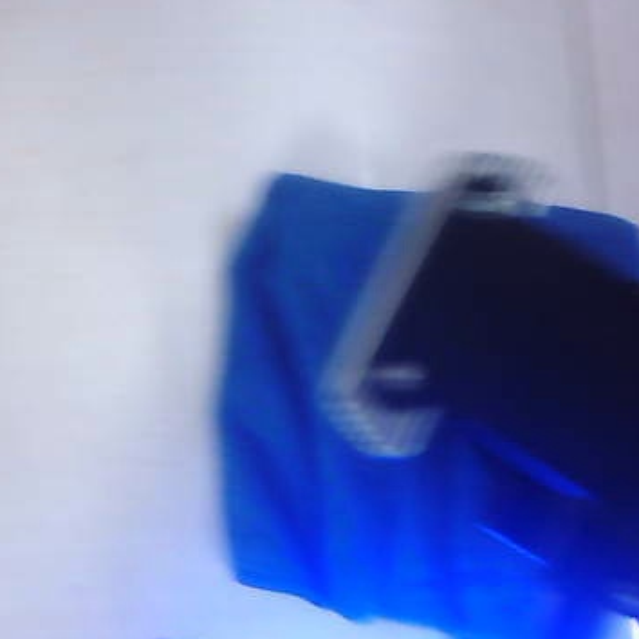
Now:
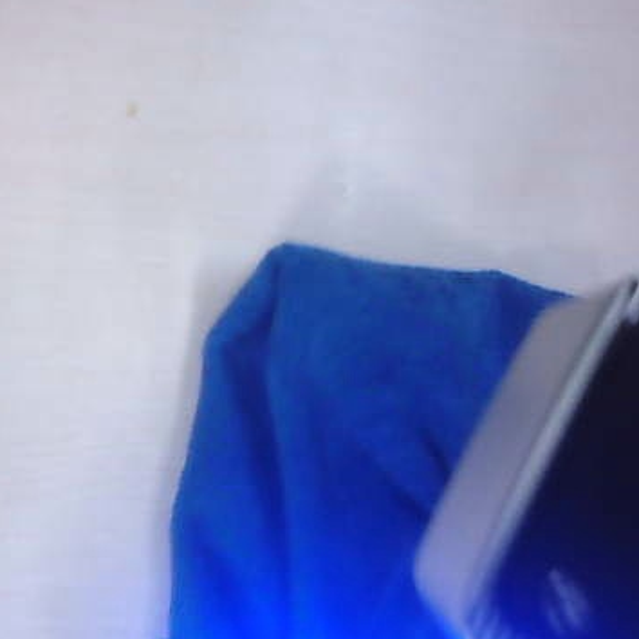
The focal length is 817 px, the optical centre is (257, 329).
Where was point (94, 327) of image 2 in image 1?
[24, 330]
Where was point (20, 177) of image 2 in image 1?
out of view
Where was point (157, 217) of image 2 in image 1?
[65, 232]
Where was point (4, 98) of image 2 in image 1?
out of view
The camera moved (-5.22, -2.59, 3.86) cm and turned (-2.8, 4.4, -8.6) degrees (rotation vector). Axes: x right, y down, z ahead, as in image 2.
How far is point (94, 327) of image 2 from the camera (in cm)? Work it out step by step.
In image 1: (24, 330)
Lens distortion: small
With the camera's turn undone = (24, 330) rotated by (2.8, -4.4, 8.6) degrees = (-40, 249)
Disparity in x = -40 − 94 = -134 px
Pixels from centre = -40 − 257 = -297 px
Depth = (focal length × move right − pixels from centre × move ahead) ÷ disparity = (817 × (-5.22) − (-297) × 3.86) ÷ (-134) = (-4264.74 − (-1146.42)) ÷ (-134) = -3118.32 ÷ (-134) = 23.3 cm
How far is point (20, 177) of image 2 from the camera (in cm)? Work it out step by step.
In image 1: out of view, so can't triangulate
Estimated depth ≈ 22.2 cm
